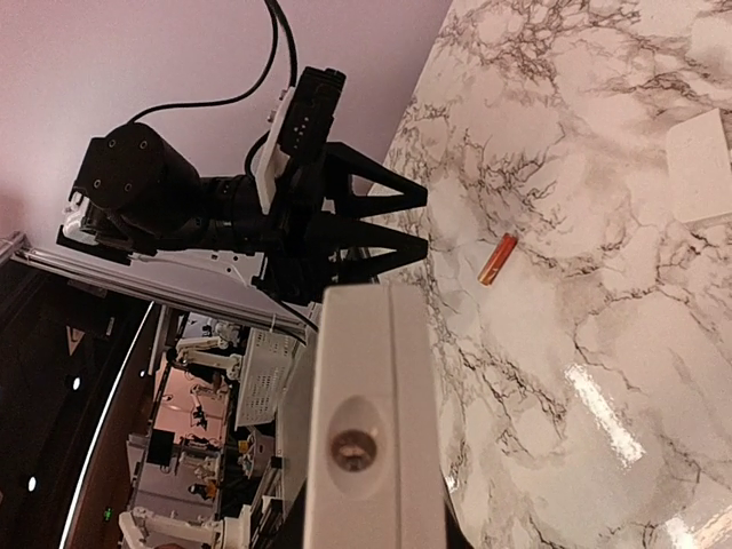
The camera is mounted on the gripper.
**Question:** Is it more than 7cm from the camera to the surface at (607, 430)? (Y/N)
**Answer:** Y

**Question:** Is it more than 500cm from the camera to the surface at (28, 310)? (Y/N)
**Answer:** N

**Question:** Is it more than 7cm from the camera to the surface at (643, 267)? (Y/N)
**Answer:** Y

**Question:** Is it more than 40cm from the camera to the surface at (533, 275)? (Y/N)
**Answer:** N

**Question:** Is it more than 200cm from the camera to the surface at (265, 335)? (Y/N)
**Answer:** N

